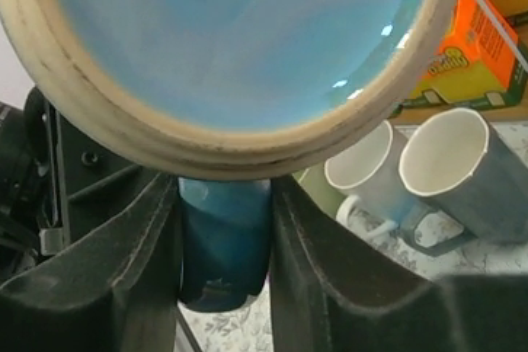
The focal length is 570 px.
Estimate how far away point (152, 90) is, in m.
0.11
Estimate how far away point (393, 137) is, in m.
0.56
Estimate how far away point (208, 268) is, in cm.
12.8
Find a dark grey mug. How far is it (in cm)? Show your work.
Location: (457, 165)
Endpoints: (457, 108), (475, 236)
Size in pixels = sqrt((475 - 457)**2 + (236 - 108)**2) = 129 px
Physical size ~ 10.8 cm
Distance = focal length * physical size / size in pixels = 570 * 10.8 / 129 = 47.7 cm
